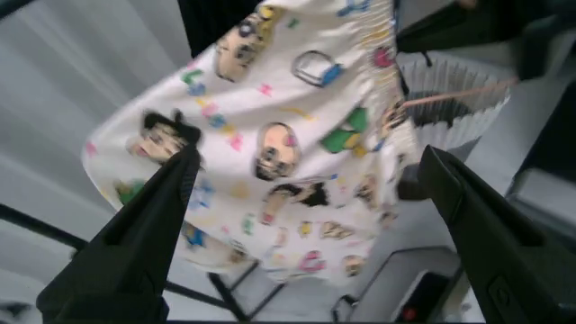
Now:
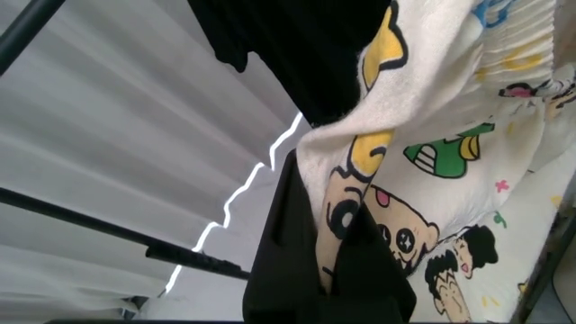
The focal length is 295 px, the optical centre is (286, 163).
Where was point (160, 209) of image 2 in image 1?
[76, 203]
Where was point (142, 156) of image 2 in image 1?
[68, 143]
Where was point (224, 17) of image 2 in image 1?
[206, 36]
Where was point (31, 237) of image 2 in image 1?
out of view
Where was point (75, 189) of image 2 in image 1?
out of view
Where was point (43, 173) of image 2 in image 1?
out of view
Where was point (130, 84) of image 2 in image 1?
[74, 65]
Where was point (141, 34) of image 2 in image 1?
[100, 17]
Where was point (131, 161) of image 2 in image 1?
[54, 146]
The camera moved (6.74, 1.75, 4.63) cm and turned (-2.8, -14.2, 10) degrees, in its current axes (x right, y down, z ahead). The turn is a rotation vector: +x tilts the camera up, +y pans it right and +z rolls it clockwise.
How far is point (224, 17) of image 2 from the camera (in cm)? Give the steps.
Match in image 1: (206, 36)
Lens distortion: small
With the camera's turn undone = (206, 36) rotated by (2.8, 14.2, -10) degrees = (258, 34)
Shift in x = 258 − 224 = 34 px
Pixels from centre = 258 − 286 = -28 px
Depth = (focal length × move right − pixels from centre × move ahead) ÷ shift = (295 × 6.74 − (-28) × 4.63) ÷ 34 = (1988.3 − (-129.64)) ÷ 34 = 2117.94 ÷ 34 = 62.3 cm
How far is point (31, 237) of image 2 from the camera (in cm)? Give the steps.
Match in image 1: out of view, so can't triangulate
Depth by eye ≈ 114.4 cm
